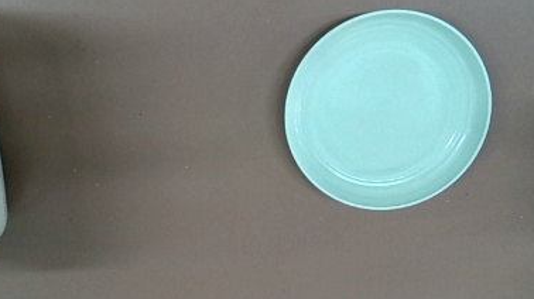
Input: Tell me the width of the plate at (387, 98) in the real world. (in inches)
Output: In reality, the plate at (387, 98) is 7.8 inches wide.
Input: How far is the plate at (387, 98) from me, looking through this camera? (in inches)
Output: The plate at (387, 98) is at a depth of 21.2 inches.
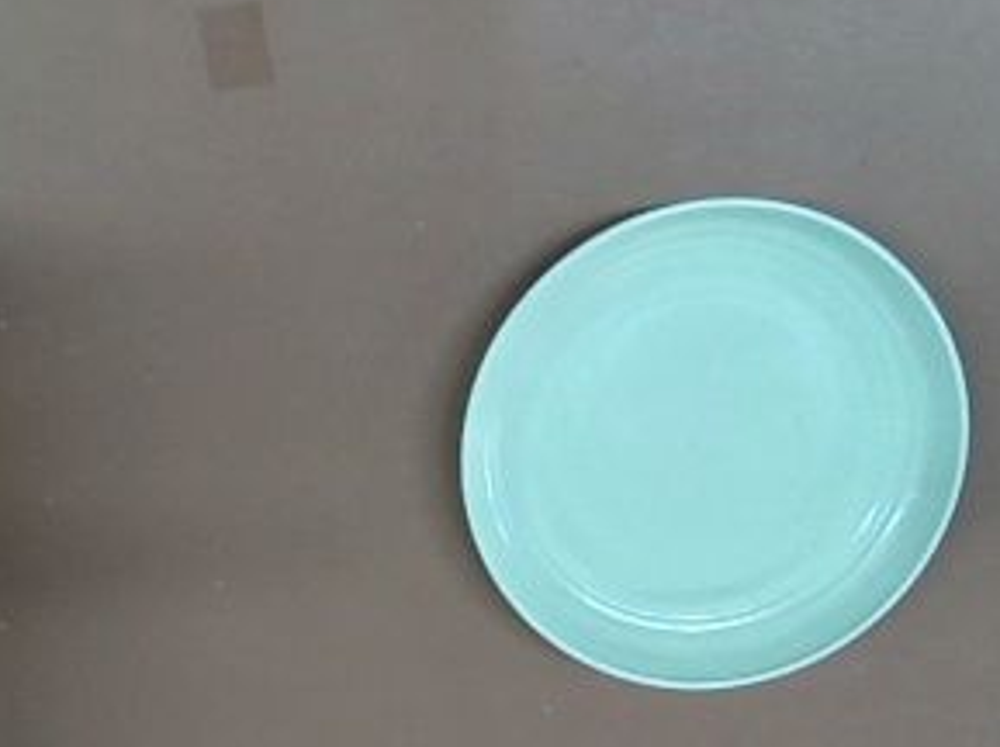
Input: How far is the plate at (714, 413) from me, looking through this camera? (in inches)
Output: The plate at (714, 413) is at a depth of 21.1 inches.
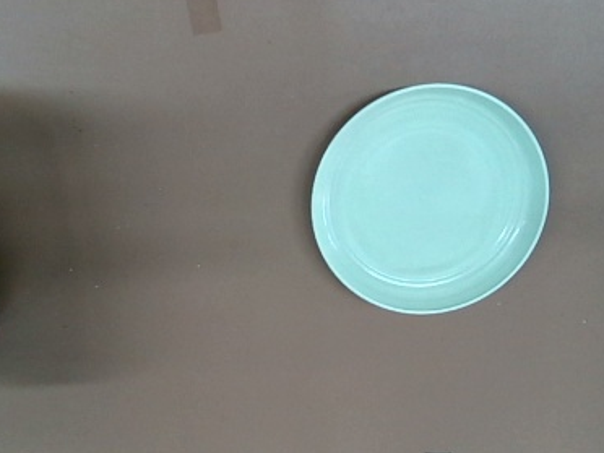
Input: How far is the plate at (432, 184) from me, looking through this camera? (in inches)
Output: The plate at (432, 184) is at a depth of 21.2 inches.
